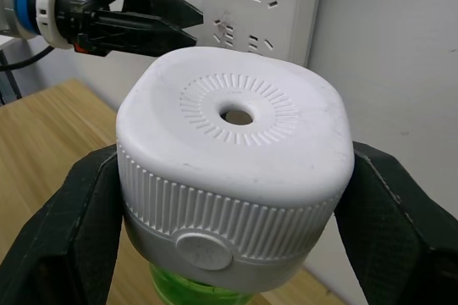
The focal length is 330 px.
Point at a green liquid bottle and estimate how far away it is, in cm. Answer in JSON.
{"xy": [196, 294], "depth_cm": 9.2}
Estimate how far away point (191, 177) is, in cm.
6.5
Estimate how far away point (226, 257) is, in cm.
7.2
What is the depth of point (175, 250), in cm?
7.6
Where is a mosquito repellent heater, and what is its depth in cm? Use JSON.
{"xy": [234, 141], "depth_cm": 7.3}
